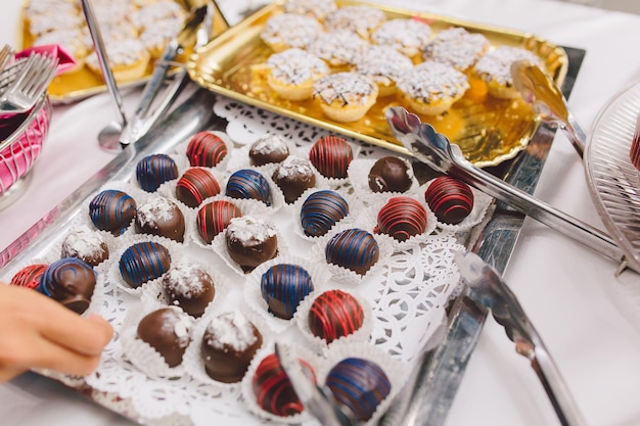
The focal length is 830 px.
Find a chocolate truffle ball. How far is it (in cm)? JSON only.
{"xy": [229, 346], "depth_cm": 45.6}
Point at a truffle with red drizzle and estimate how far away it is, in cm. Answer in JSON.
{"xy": [449, 199], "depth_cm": 54.1}
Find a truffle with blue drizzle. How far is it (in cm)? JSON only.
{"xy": [359, 386], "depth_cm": 43.3}
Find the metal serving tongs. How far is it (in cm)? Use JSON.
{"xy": [488, 182], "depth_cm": 54.3}
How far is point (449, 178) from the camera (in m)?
0.56
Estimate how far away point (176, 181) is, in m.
0.58
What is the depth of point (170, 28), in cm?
74.5
